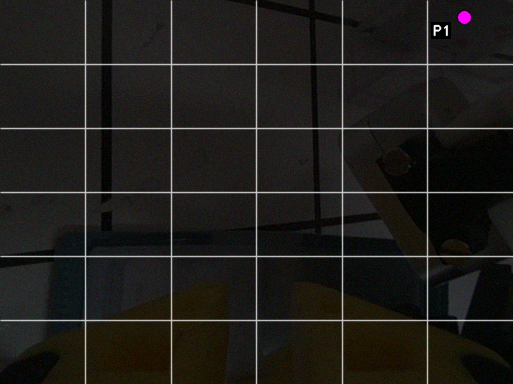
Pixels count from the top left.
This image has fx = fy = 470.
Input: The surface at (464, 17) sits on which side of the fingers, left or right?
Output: right
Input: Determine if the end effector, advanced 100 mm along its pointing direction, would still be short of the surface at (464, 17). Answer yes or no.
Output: yes
